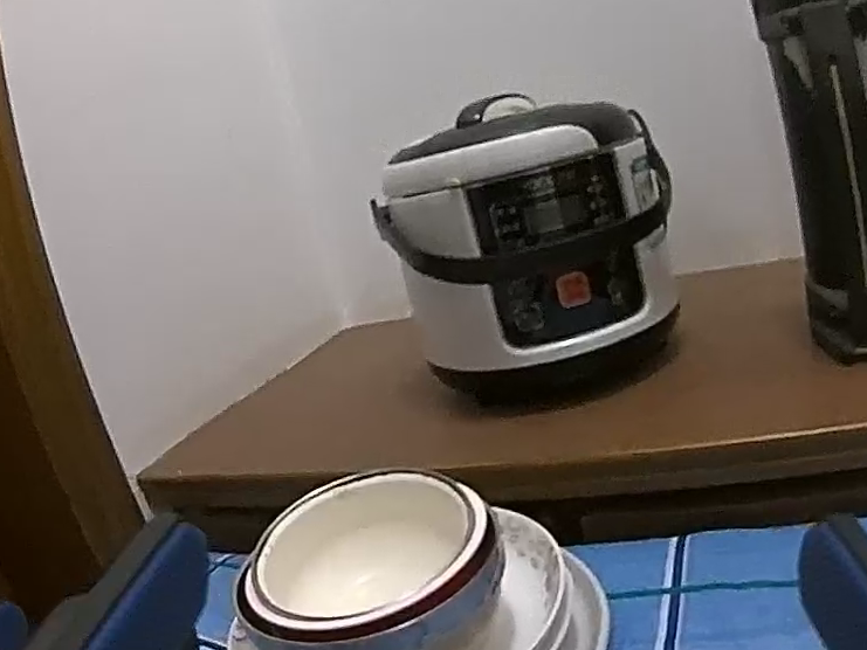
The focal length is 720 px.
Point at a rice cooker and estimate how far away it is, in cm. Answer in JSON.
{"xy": [538, 267], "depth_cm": 47.3}
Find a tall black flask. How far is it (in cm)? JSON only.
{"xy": [858, 128], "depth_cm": 38.3}
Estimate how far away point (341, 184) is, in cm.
85.8
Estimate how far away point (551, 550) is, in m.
0.339
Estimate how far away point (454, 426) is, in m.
0.516
